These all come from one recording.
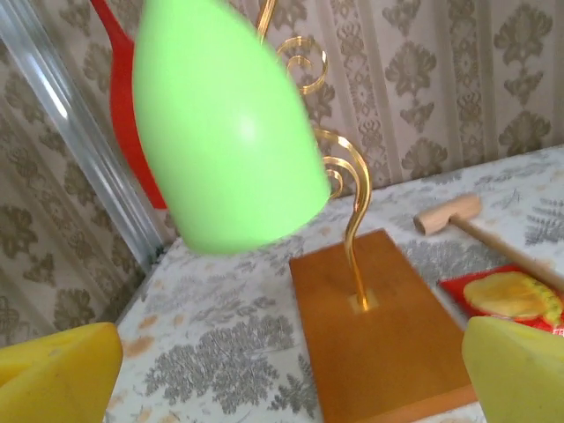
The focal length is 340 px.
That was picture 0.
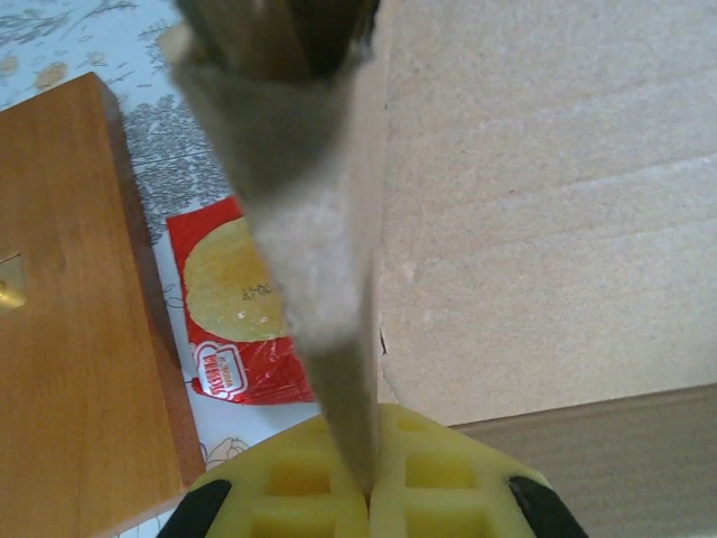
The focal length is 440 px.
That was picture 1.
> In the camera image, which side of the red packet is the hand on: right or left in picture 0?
left
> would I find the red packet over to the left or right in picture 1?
left
